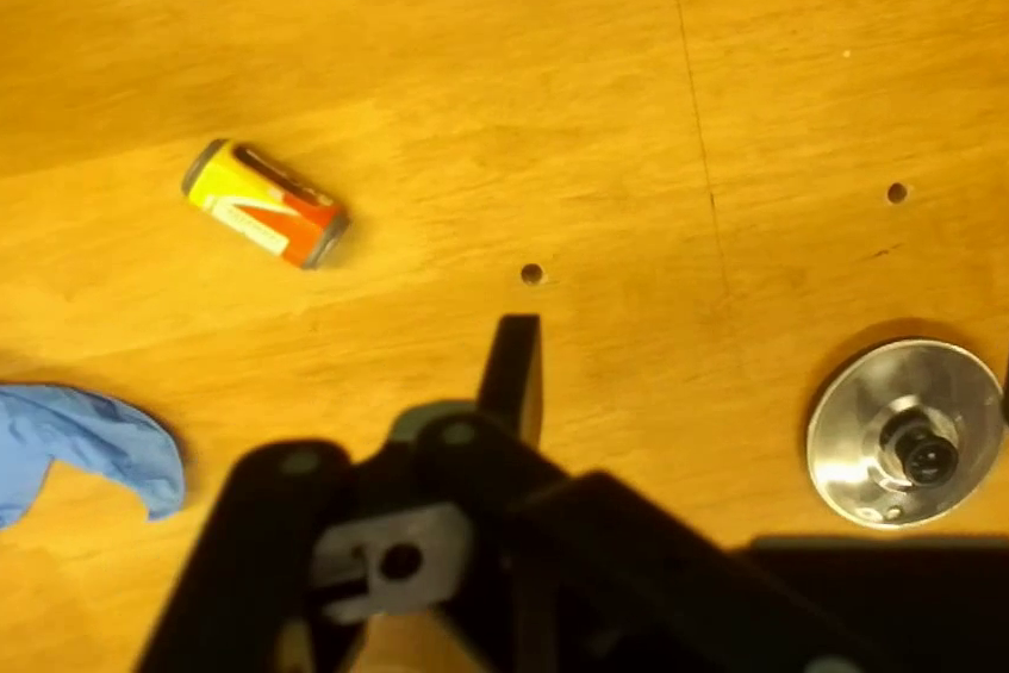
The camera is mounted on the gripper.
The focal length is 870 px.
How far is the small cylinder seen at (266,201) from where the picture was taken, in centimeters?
It's about 31.9 centimeters away.
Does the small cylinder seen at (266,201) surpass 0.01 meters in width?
Yes
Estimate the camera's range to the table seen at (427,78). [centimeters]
About 34.2 centimeters.
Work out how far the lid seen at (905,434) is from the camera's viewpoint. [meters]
0.397 meters, roughly.
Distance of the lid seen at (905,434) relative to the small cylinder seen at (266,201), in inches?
Somewhere around 11.4 inches.
